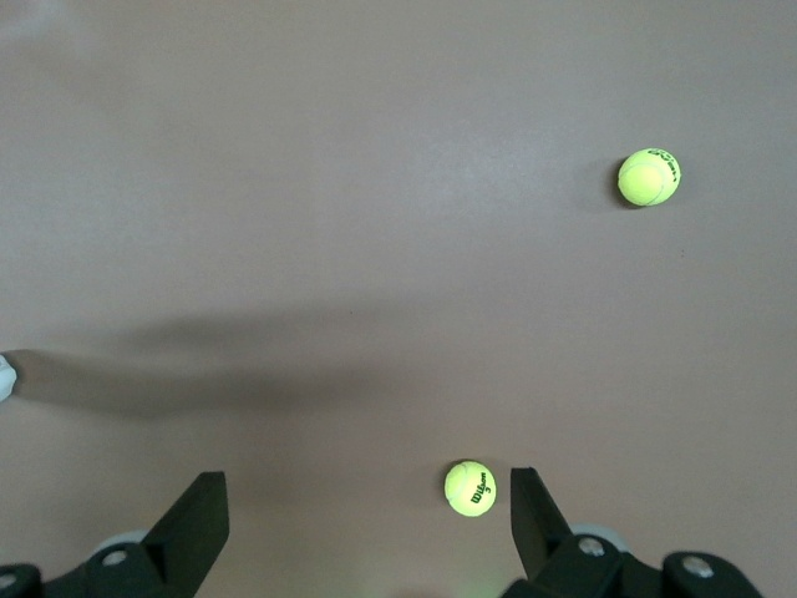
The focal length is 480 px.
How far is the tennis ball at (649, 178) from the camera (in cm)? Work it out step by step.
True span: about 6.5 cm
Edge pixels: (649, 148), (649, 204)
Span in pixels = 204 - 148 = 56 px
Depth = focal length * true span / span in pixels = 480 * 6.5 / 56 = 55.7 cm
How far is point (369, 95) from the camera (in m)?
0.60
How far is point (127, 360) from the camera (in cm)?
67.0
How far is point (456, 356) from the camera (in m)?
0.66
